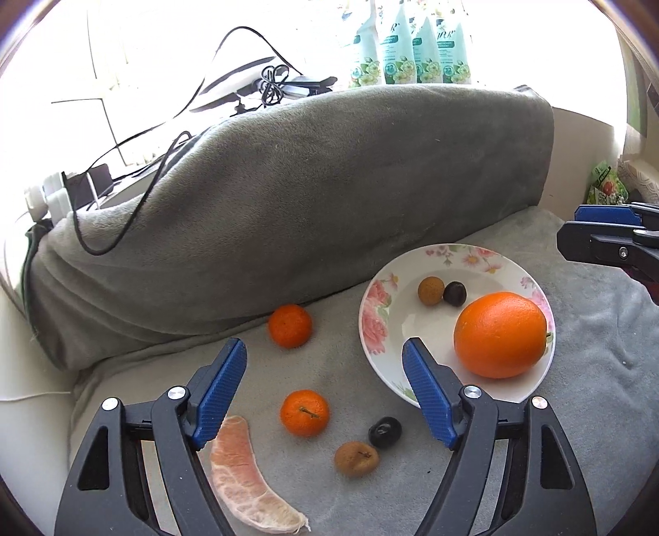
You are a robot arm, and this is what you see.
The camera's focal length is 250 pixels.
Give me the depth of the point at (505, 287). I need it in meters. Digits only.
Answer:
0.203
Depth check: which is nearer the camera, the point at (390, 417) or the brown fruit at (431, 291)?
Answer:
point at (390, 417)
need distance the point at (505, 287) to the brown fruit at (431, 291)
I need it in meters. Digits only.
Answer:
0.081
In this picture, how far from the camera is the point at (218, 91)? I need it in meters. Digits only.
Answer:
0.331
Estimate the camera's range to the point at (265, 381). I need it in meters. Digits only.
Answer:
0.213
